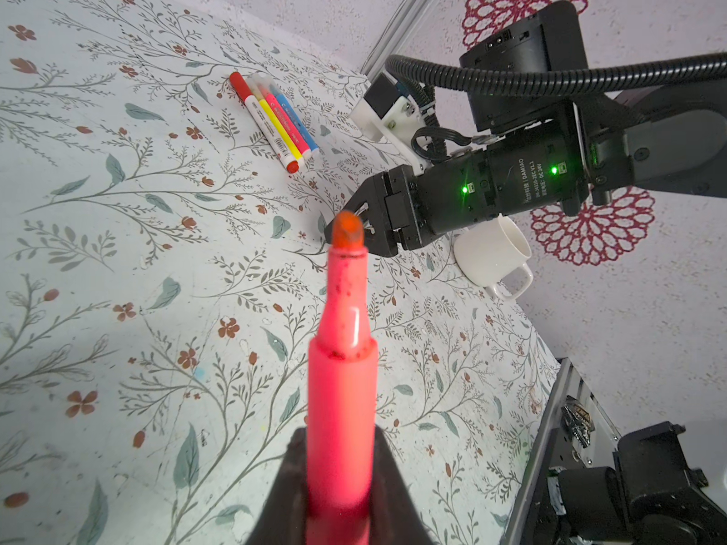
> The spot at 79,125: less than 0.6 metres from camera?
Yes.
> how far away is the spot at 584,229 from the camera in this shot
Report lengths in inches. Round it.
23 inches or so.
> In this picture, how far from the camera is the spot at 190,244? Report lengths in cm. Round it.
24 centimetres from the camera.
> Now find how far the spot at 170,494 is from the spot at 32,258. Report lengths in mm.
~158 millimetres
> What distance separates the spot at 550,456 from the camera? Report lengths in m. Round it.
Estimated at 0.42 metres.
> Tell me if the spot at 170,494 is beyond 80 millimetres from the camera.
Yes.
